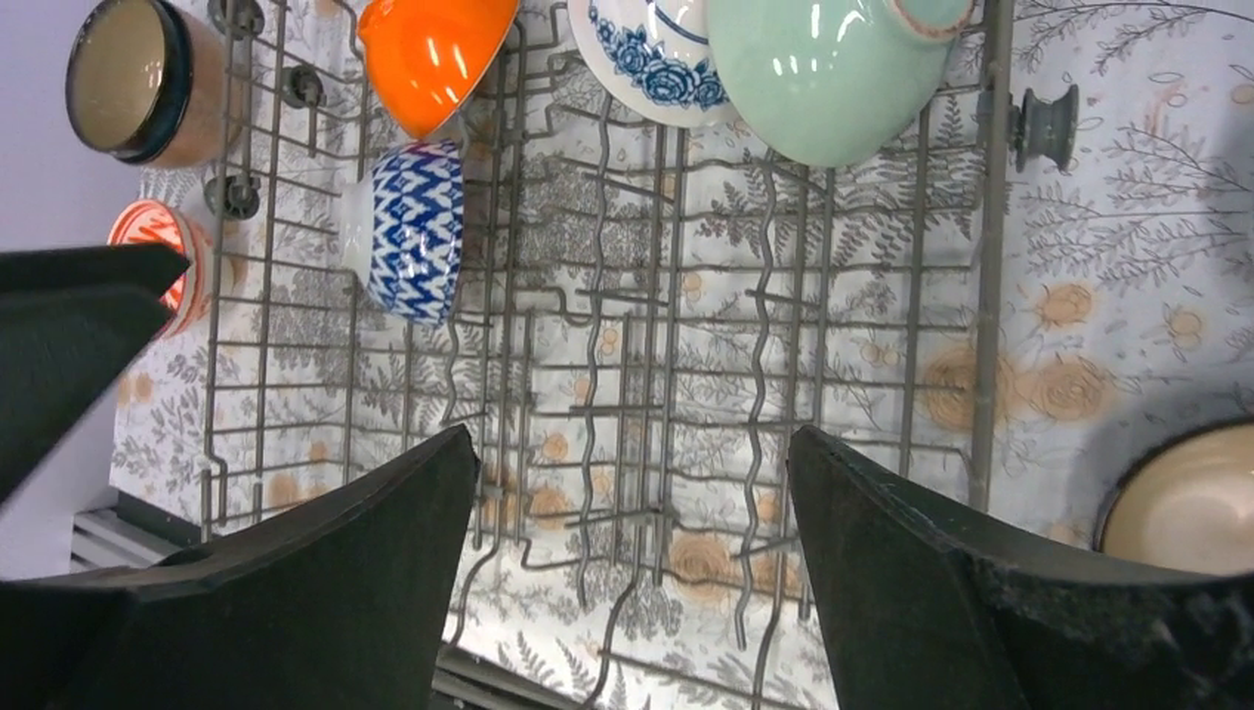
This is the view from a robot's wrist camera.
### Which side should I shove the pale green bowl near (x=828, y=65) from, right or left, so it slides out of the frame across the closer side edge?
left

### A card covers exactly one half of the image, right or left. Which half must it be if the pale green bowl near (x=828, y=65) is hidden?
right

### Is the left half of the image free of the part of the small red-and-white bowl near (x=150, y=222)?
no

